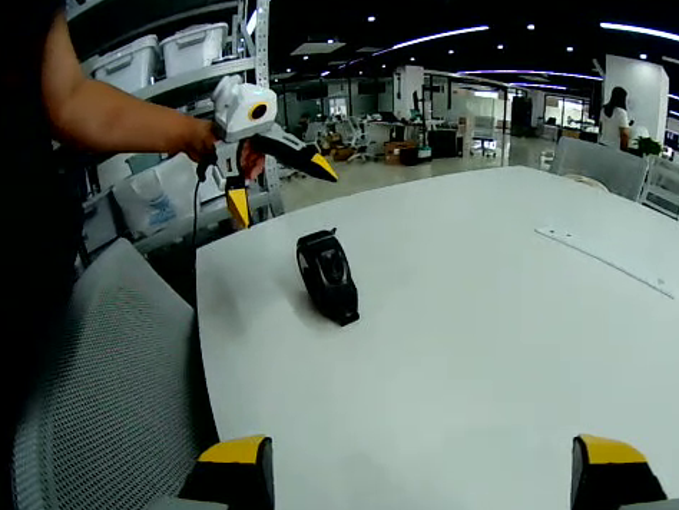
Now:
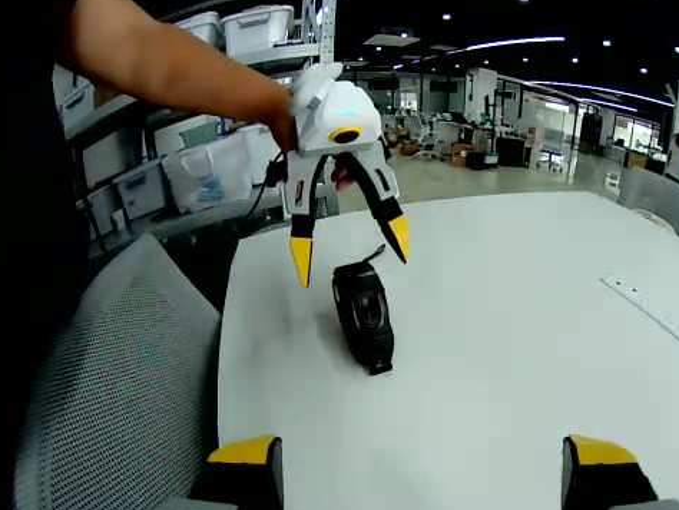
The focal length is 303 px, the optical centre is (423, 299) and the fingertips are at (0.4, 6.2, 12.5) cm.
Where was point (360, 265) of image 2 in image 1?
[319, 233]
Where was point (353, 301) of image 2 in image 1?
[318, 260]
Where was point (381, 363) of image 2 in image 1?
[350, 312]
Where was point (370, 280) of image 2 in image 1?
[330, 241]
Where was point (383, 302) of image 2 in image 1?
[344, 260]
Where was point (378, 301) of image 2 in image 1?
[340, 257]
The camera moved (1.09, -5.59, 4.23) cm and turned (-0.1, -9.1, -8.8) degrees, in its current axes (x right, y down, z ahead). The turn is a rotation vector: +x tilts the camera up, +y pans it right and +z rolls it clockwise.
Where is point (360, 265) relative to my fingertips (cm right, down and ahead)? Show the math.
Match in image 1: (319, 233)
Lens distortion: too large to triangulate
Depth ≈ 30.1 cm
Right of the camera = (x - centre x) × depth / focal length = (360 - 423) × 30.1 / 303 = -6.3 cm
Down from the camera = (y - centre y) × depth / focal length = (265 - 299) × 30.1 / 303 = -3.4 cm
Offset = (right, down, depth) - fingertips = (-6.3, -3.4, 30.1) - (0.4, 6.2, 12.5) = (-6.7, -9.6, 17.6) cm
Between the fingers? no
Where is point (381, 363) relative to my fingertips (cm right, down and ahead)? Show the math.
Match in image 1: (350, 312)
Lens distortion: small
Corrected for the turn = (350, 312) rotated by (0.1, 9.1, 8.8) degrees = (398, 304)
Disparity in y = 304 - 363 = -59 px
Pixels from centre = 304 - 299 = 5 px
Depth = (focal length × move down - pixels from centre × move ahead) / disparity = (303 × (-5.59) - 5 × 4.23) / (-59) = (-1693.77 - 21.15) / (-59) = -1714.92 / (-59) = 29.1 cm
Right of the camera = (x - centre x) × depth / focal length = (381 - 423) × 29.1 / 303 = -4.0 cm
Down from the camera = (y - centre y) × depth / focal length = (363 - 299) × 29.1 / 303 = 6.1 cm
Offset = (right, down, depth) - fingertips = (-4.0, 6.1, 29.1) - (0.4, 6.2, 12.5) = (-4.4, -0.1, 16.6) cm
Between the fingers? no
